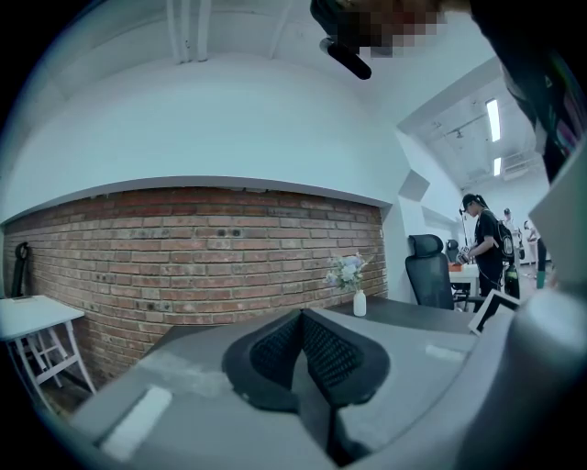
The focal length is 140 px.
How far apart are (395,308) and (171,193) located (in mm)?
1255

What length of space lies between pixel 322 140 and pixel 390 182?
59.4 centimetres

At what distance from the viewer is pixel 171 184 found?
0.478 meters

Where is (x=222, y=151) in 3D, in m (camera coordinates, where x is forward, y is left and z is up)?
(0.516, 0.322, 0.381)

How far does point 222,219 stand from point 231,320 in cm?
47.7

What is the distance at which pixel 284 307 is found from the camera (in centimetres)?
64.5

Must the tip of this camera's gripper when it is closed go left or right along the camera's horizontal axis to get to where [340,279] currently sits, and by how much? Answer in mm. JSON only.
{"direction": "right", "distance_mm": 192}

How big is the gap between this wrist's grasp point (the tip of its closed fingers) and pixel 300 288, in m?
0.617

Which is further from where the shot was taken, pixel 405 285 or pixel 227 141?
pixel 405 285

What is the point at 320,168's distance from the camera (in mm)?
680

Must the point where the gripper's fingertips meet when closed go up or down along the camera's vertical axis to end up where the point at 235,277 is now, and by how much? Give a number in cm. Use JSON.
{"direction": "down", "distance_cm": 13.5}

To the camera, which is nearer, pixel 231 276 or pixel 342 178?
pixel 231 276

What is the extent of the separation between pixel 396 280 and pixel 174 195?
57.02 inches

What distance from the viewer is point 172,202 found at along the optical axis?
529 millimetres

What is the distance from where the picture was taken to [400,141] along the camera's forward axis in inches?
29.83

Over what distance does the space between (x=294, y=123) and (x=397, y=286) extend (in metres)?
1.267

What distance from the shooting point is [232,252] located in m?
0.604

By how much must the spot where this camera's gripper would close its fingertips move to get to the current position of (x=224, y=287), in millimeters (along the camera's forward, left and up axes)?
(458, 328, -179)

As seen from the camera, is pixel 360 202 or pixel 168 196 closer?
pixel 168 196

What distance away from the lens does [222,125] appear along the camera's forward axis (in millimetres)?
527

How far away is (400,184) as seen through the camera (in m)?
0.807

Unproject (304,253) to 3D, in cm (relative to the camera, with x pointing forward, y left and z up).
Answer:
(72.3, -4.9, -9.1)

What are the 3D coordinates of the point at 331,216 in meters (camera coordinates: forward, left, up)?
(0.821, -0.224, 0.125)

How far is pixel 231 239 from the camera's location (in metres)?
0.611

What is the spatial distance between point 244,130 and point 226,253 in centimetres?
60.7
